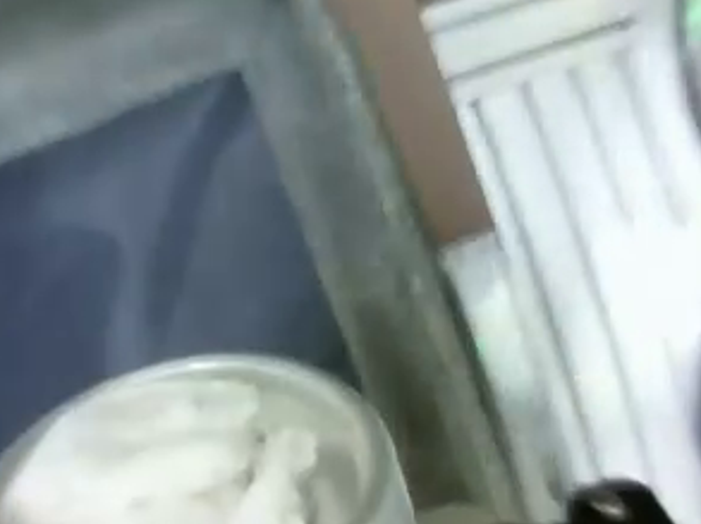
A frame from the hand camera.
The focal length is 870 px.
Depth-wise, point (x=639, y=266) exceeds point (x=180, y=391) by 14.4 inches.
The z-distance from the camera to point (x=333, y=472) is 3.9 inches.
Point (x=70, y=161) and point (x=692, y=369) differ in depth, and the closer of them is point (x=70, y=161).
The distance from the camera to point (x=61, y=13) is 11.5 inches.
